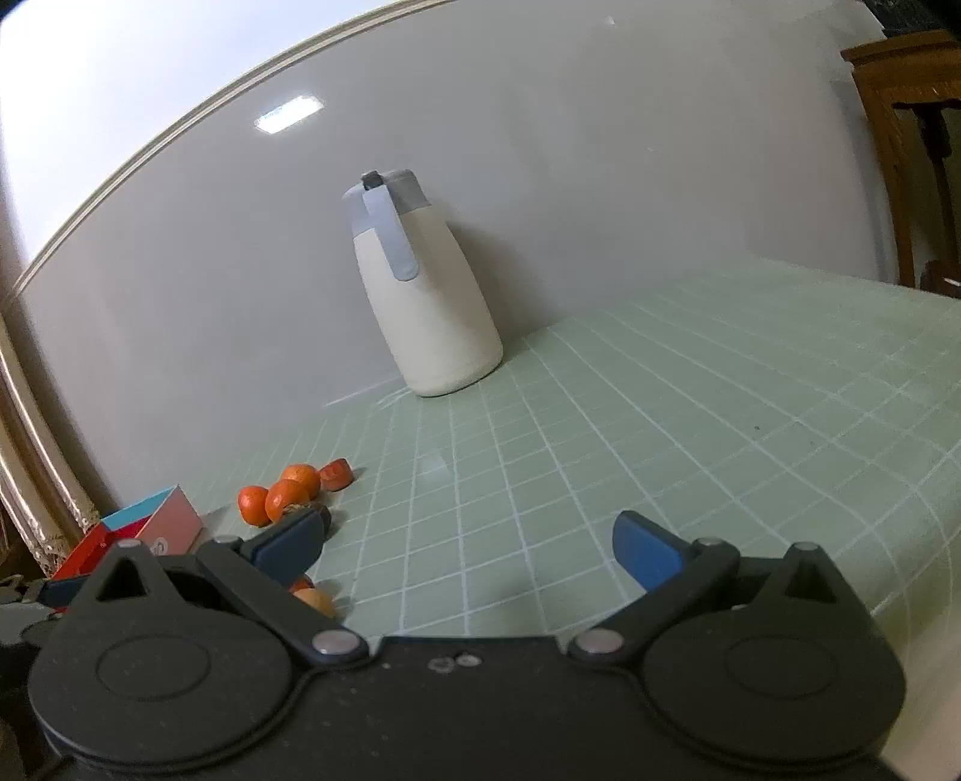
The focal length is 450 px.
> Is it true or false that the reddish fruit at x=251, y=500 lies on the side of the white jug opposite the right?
true
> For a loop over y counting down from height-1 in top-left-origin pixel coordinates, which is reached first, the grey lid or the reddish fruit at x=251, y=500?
the reddish fruit
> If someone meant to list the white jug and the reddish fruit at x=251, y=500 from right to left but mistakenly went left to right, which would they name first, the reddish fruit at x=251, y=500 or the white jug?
the reddish fruit
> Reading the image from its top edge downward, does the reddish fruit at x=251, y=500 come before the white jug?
no
